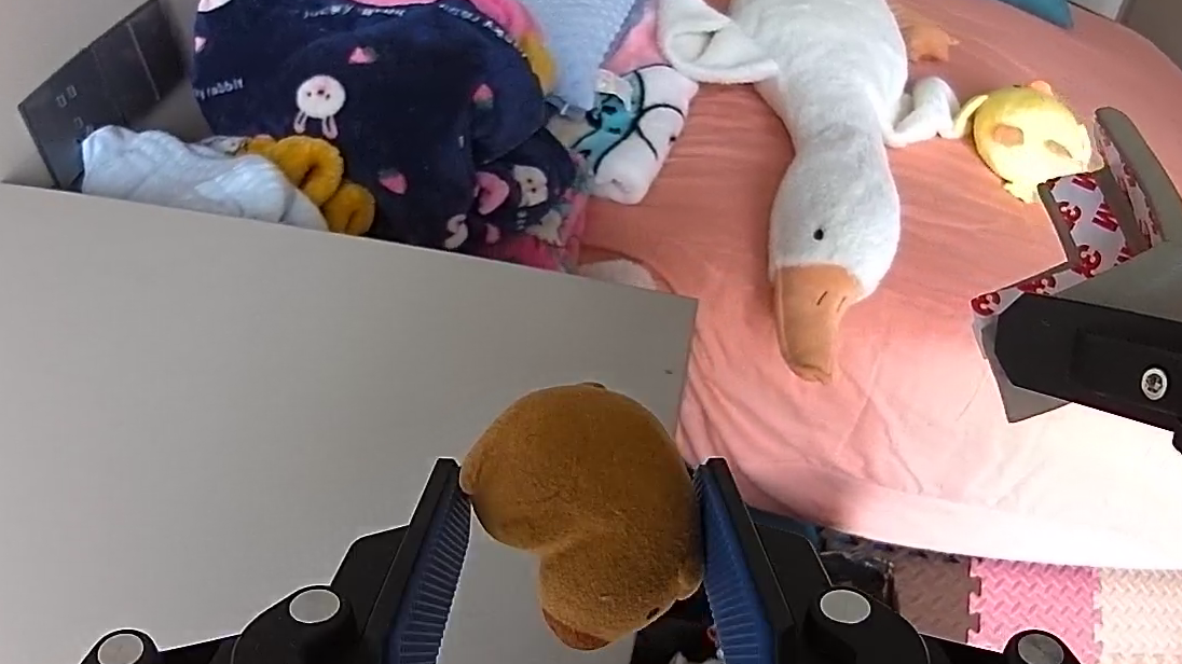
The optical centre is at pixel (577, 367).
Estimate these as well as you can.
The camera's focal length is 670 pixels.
Assuming the axes x right, y down, z forward, what is the location of the brown plush toy in cm relative to the camera?
(-0.1, 2.3, 10.2)
Estimate where the yellow chick plush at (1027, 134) is relative to the camera in 3D, returning x, y, z in cm with axes x right, y down, z forward.
(63.0, -28.0, 76.4)
